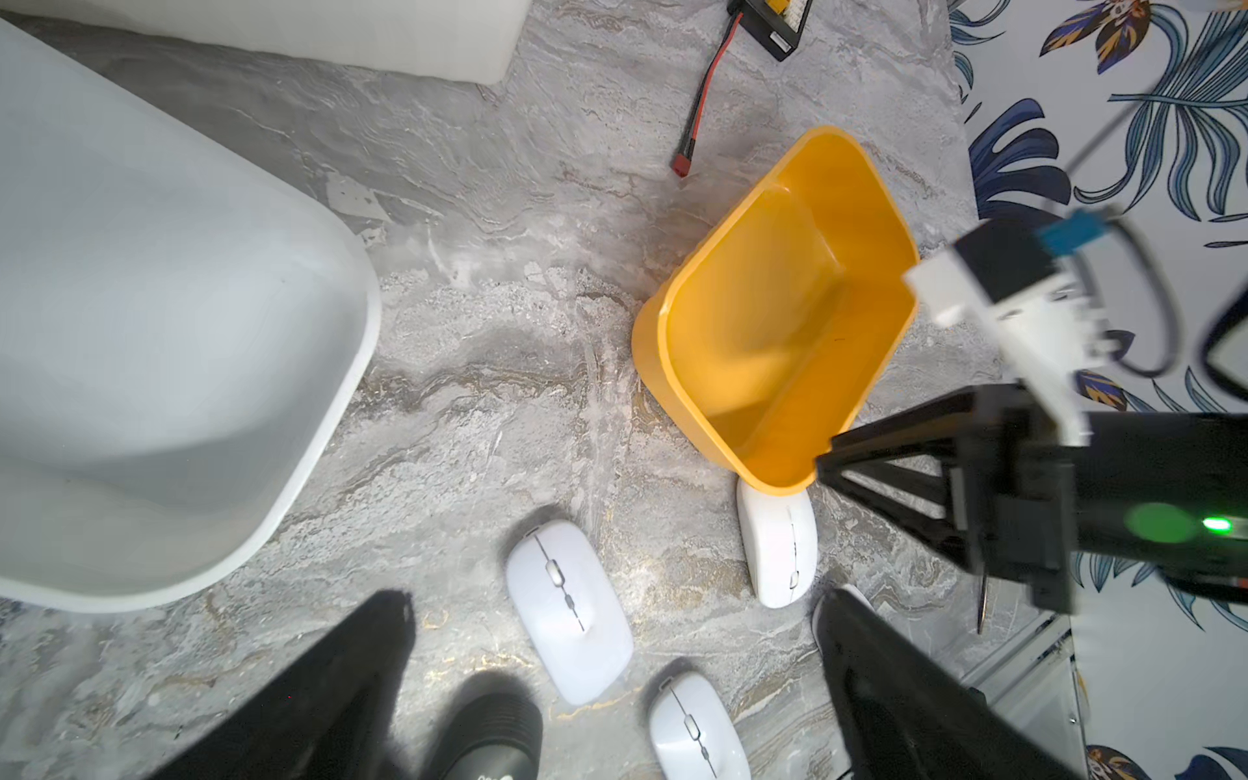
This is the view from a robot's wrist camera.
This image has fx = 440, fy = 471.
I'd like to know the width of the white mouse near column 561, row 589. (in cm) Approximately 5.6 centimeters.
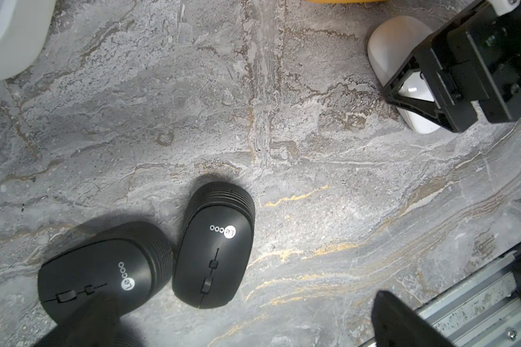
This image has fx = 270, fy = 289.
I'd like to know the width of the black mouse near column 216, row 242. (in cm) Approximately 5.5 centimeters.
